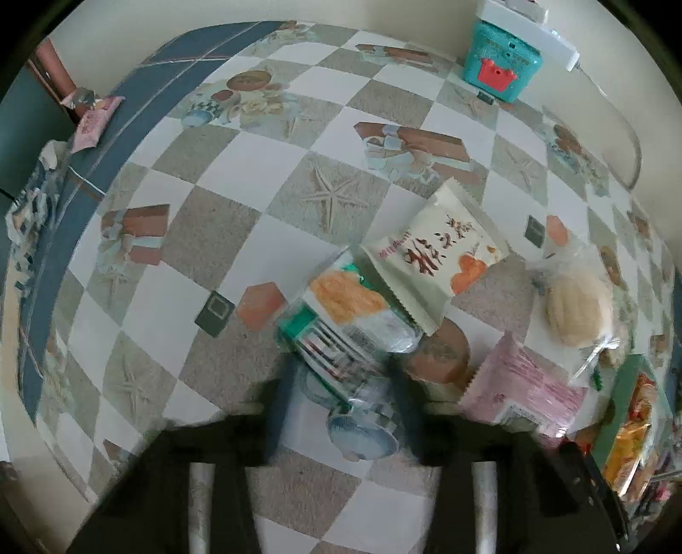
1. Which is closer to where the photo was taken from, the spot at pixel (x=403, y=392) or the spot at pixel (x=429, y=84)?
the spot at pixel (x=403, y=392)
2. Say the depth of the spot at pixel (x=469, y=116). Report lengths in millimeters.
~187 mm
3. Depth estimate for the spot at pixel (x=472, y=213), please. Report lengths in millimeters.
~149 mm
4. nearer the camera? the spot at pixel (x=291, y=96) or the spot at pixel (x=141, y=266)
the spot at pixel (x=141, y=266)
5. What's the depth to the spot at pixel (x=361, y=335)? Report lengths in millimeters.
~122 mm
